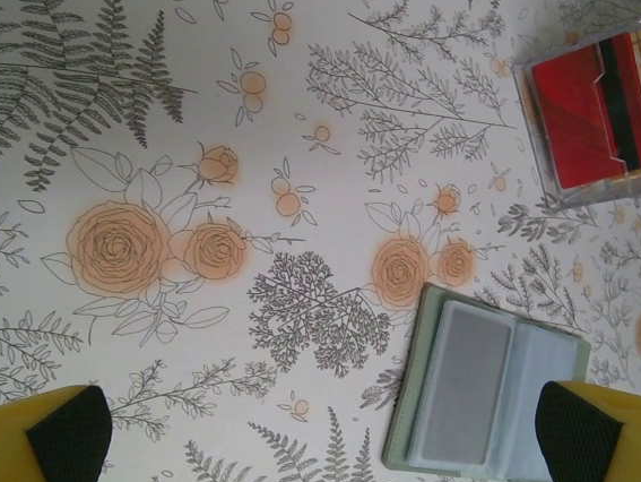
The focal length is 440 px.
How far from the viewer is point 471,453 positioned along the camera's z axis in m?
0.261

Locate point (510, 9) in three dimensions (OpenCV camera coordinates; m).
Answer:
(0.128, -0.156, 0.297)

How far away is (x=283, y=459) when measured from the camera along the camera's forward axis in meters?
0.216

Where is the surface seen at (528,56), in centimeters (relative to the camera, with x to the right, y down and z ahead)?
(14.4, -12.8, 30.4)

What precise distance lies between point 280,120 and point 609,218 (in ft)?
0.914

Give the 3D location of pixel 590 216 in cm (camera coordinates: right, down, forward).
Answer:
(20.4, -1.8, 33.3)

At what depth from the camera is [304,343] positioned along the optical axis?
0.732ft

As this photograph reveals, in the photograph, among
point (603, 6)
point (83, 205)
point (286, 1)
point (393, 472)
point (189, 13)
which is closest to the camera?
point (83, 205)

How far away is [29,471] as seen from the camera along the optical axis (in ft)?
0.227

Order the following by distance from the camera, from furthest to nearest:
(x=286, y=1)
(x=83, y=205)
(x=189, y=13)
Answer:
(x=286, y=1) → (x=189, y=13) → (x=83, y=205)

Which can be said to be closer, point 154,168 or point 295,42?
point 154,168

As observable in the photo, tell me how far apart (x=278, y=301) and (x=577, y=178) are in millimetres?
221

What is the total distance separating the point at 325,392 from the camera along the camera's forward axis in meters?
0.228

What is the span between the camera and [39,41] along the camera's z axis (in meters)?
0.172

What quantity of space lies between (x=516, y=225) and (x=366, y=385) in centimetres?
14.9

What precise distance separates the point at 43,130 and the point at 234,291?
0.103 m

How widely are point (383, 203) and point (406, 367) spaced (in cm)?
9.4

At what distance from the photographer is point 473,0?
0.923 feet

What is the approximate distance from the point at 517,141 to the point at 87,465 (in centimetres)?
29.9

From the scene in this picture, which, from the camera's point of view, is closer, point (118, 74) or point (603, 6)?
point (118, 74)

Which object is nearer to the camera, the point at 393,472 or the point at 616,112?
the point at 393,472

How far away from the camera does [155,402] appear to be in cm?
19.0

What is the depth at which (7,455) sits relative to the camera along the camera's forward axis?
6.5cm
